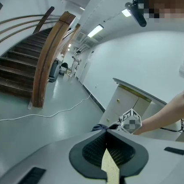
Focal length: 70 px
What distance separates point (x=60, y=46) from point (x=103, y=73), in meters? 1.26
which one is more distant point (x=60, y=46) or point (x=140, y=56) point (x=60, y=46)
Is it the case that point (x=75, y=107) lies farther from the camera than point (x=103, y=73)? No
